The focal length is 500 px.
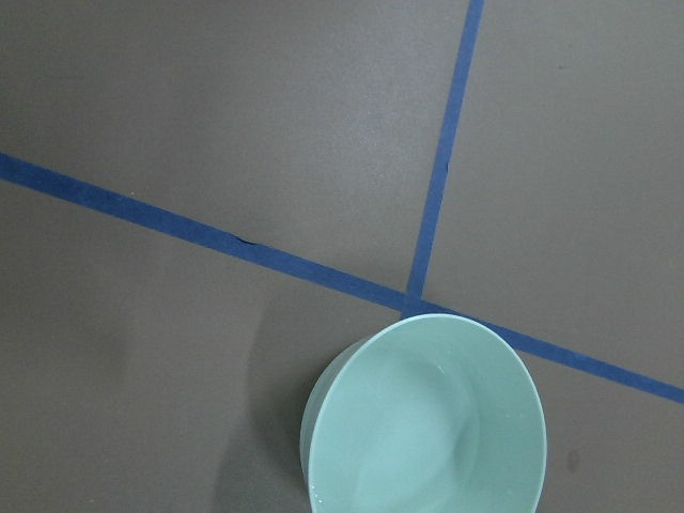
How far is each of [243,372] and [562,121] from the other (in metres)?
0.251

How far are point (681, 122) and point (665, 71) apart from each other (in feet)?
0.130

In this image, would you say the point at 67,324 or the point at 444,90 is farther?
the point at 444,90

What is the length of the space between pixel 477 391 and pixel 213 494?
0.440ft

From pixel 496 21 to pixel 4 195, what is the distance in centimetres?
28.1

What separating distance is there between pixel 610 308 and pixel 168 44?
29.9 cm

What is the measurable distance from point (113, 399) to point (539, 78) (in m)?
0.300

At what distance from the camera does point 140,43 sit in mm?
223

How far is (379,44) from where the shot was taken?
0.271m

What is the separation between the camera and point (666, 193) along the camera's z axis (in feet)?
1.154

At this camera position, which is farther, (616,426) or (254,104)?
(616,426)

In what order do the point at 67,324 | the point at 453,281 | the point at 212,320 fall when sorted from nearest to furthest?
the point at 67,324
the point at 212,320
the point at 453,281

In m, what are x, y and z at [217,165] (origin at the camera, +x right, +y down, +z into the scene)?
(-0.058, -0.044, 0.232)

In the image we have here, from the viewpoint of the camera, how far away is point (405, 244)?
0.873ft

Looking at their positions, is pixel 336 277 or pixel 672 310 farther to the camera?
pixel 672 310

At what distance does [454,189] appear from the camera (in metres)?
0.281

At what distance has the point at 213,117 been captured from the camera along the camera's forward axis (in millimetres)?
233

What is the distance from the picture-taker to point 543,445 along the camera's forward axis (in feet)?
0.757

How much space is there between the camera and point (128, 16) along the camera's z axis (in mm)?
222

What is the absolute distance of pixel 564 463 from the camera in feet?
0.963

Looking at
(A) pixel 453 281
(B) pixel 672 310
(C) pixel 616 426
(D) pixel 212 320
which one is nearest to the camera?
(D) pixel 212 320

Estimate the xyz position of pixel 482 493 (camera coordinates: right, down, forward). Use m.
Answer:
(0.069, 0.115, 0.242)

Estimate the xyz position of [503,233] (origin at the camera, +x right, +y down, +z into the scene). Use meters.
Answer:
(0.095, -0.015, 0.292)
